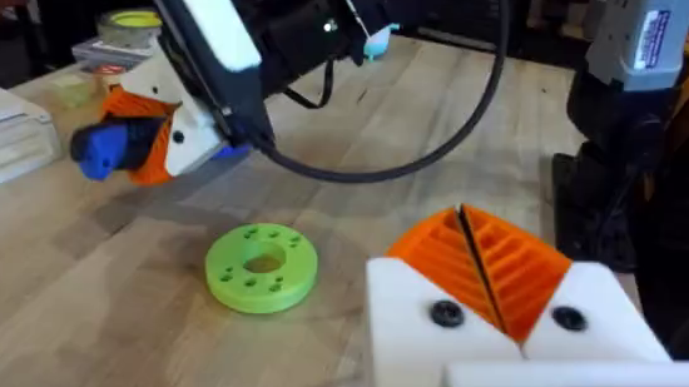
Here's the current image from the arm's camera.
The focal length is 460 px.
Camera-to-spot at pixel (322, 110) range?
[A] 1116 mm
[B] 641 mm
[B] 641 mm
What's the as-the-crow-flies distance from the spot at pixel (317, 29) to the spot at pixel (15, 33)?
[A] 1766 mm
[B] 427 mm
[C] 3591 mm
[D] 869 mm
[C] 3591 mm
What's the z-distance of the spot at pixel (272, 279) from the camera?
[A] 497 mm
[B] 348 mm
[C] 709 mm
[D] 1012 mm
[B] 348 mm
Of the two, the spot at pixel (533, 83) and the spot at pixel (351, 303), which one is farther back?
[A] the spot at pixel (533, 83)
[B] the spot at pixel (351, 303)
[A] the spot at pixel (533, 83)
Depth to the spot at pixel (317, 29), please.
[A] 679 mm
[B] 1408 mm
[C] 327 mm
[C] 327 mm
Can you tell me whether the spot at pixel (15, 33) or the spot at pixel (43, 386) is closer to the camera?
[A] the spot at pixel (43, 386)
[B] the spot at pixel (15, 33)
[A] the spot at pixel (43, 386)
